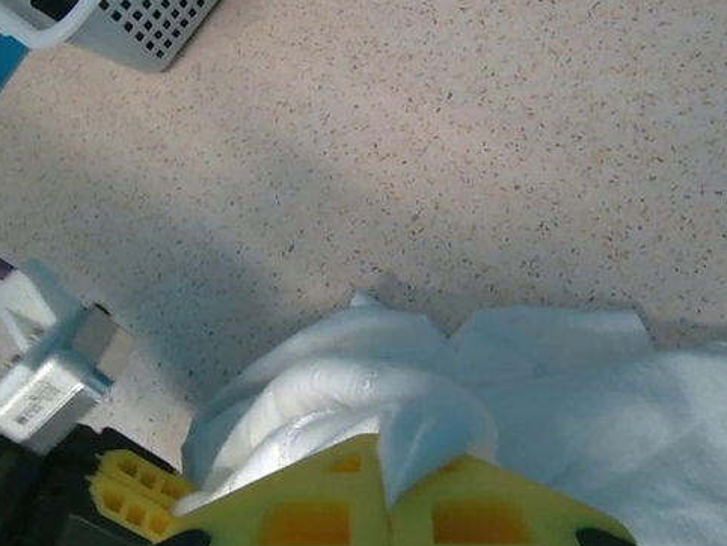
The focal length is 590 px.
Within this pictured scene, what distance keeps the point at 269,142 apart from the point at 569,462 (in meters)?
0.284

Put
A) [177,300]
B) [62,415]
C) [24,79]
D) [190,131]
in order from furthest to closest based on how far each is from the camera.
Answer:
[24,79], [190,131], [177,300], [62,415]

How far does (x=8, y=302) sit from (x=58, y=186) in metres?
0.305

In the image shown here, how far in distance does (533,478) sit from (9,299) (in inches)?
9.14

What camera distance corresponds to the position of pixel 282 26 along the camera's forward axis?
44.6cm

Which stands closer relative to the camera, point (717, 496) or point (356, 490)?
point (356, 490)

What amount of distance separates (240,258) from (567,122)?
22.5cm

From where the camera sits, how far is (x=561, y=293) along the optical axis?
310 millimetres

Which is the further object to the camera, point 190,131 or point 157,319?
point 190,131

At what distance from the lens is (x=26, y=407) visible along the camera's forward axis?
0.207 m

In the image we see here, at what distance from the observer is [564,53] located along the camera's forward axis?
0.346 m

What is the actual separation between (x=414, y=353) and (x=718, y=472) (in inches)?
5.80

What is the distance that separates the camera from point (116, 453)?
0.261 m

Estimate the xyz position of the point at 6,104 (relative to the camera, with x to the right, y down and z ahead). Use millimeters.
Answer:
(-339, -160, 561)

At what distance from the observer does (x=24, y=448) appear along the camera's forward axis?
0.221 metres

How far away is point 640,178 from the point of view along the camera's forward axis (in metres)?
0.309

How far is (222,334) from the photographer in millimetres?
389

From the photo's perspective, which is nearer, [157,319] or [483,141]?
[483,141]

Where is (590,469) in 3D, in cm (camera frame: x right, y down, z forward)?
(10.2, 8.8, 26.5)

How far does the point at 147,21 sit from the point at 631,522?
17.21 inches

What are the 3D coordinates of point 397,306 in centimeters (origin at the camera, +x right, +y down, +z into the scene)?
(2.0, 1.9, 34.5)

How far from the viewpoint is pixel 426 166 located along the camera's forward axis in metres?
0.363

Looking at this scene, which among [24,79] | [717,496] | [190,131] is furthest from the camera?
[24,79]
